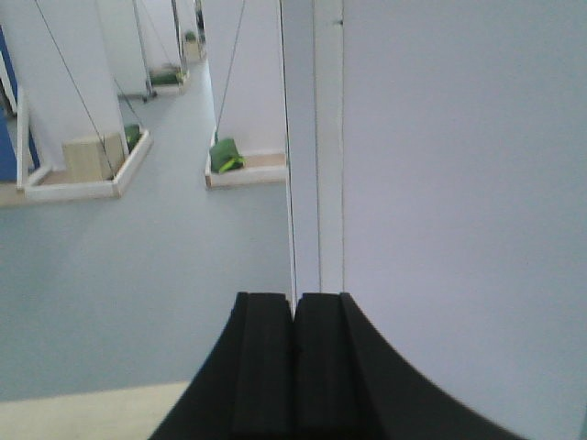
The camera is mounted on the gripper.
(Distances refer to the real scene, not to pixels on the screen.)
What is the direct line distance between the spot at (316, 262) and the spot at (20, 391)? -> About 1.321 meters apart.
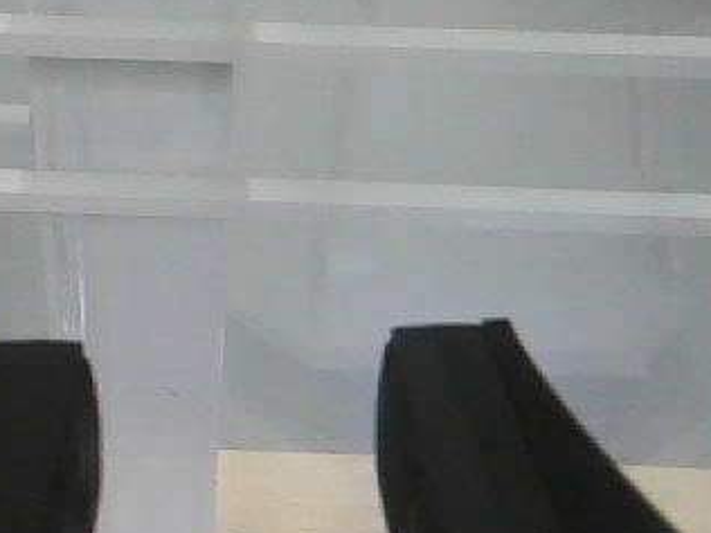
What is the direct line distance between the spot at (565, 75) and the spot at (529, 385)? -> About 0.292 meters apart.
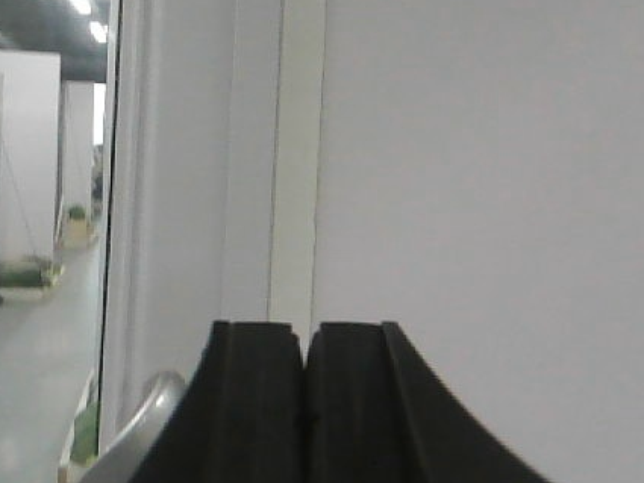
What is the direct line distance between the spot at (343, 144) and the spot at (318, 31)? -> About 0.079 meters apart.
